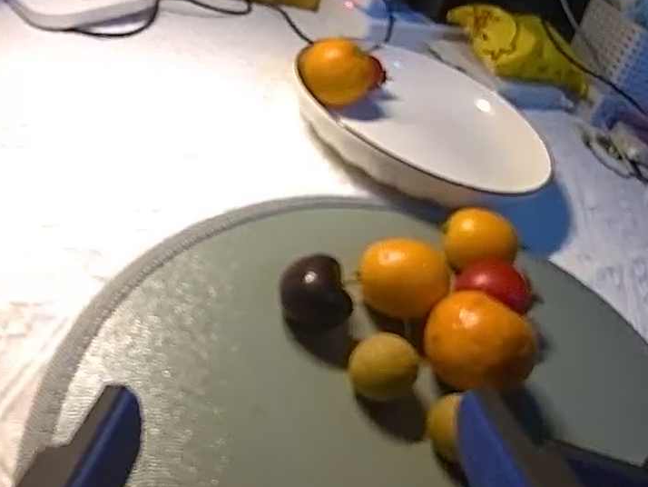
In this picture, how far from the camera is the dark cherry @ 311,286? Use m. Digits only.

0.199

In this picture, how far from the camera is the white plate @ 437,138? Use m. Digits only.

0.359

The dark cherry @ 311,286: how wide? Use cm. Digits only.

2.4

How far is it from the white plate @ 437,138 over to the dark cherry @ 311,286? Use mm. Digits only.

204

